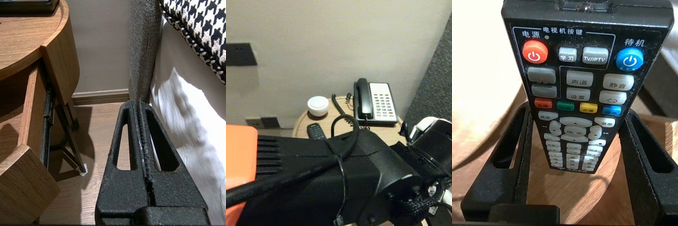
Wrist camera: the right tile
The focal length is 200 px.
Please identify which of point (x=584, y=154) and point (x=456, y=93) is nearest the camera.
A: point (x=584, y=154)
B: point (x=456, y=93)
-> A: point (x=584, y=154)
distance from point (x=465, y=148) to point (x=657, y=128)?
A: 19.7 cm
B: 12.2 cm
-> A: 19.7 cm
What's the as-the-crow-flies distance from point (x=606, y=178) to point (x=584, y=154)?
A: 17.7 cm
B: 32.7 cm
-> A: 17.7 cm
